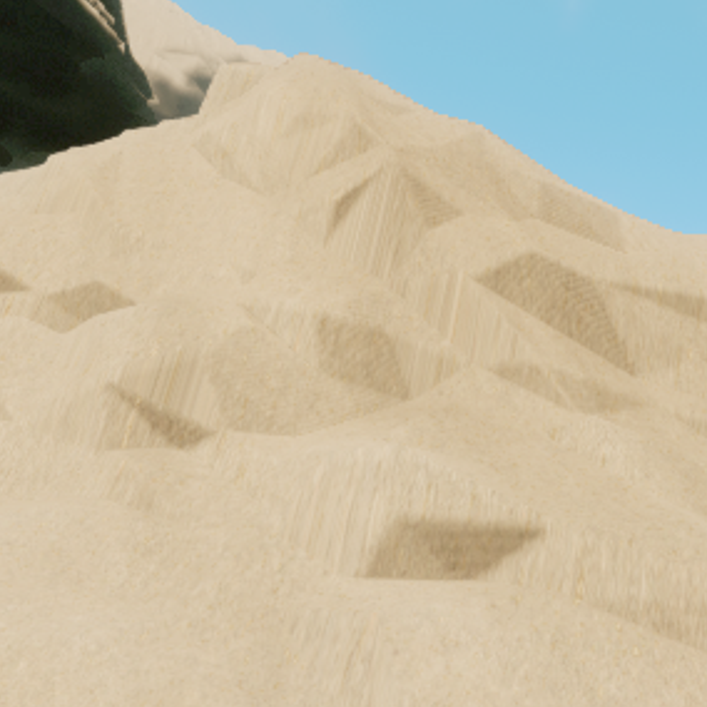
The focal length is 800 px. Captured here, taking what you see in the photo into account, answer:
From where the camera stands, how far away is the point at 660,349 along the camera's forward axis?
7.83ft

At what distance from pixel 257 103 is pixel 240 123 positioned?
0.11 m

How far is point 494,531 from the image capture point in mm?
1593

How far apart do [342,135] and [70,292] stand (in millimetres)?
1040

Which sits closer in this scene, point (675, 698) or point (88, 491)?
point (675, 698)

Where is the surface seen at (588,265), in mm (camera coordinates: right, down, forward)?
(789, -294, 2561)

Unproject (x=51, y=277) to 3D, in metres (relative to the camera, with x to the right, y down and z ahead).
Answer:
(-0.96, -0.24, 2.95)

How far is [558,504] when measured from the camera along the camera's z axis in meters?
1.63

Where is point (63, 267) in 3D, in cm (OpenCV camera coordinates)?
(-93, -28, 297)

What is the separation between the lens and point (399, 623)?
1.43 meters

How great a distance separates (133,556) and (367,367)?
2.65 feet

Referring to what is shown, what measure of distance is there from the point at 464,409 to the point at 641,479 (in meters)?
0.49

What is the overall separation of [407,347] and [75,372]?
2.87 ft

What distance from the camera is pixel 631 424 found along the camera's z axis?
6.98ft

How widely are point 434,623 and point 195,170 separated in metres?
2.42

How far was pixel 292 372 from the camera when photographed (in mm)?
2242

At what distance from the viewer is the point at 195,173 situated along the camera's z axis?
3380 mm

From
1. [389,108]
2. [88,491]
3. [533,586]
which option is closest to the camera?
[533,586]

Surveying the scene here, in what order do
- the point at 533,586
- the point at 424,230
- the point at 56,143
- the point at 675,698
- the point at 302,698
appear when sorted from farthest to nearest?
the point at 56,143 → the point at 424,230 → the point at 533,586 → the point at 302,698 → the point at 675,698

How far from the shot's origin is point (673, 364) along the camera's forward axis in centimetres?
236

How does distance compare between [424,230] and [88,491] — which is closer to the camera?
[88,491]

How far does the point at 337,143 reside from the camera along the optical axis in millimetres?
2918
